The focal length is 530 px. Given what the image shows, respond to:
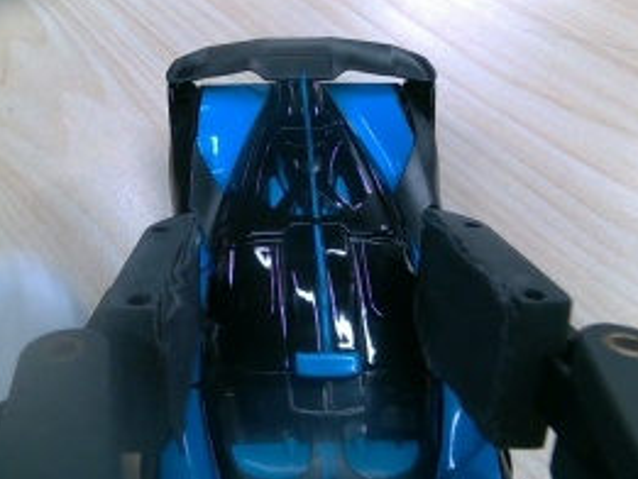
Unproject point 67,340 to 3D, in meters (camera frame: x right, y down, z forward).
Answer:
(-0.031, 0.013, 0.063)

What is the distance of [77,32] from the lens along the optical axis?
0.604ft

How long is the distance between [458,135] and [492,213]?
1.17 inches

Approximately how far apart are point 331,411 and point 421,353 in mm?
20

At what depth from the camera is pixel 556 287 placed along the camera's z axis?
7.3cm

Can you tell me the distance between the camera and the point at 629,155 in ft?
0.565

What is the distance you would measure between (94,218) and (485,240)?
10.7 cm

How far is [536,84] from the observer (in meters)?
0.186

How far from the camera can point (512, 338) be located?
7.1cm

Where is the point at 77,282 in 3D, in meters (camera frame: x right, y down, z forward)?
(-0.064, 0.011, 0.134)

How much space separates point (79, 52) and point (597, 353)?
0.181 meters

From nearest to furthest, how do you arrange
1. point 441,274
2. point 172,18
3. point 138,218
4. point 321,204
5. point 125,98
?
point 441,274, point 321,204, point 138,218, point 125,98, point 172,18

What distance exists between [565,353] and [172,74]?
106mm

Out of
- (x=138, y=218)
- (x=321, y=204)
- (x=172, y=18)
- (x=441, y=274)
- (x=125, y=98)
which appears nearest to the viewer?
(x=441, y=274)

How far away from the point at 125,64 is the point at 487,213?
0.420 feet

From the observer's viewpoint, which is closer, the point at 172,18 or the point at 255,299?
the point at 255,299

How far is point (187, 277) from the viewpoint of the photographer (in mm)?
80

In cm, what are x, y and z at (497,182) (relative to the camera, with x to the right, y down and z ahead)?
(5.2, -1.7, 16.3)

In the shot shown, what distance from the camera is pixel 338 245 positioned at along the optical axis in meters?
0.107

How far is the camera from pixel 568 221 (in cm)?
15.7

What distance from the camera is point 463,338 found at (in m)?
0.081

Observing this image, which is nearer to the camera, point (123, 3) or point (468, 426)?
point (468, 426)

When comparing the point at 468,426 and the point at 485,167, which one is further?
the point at 485,167
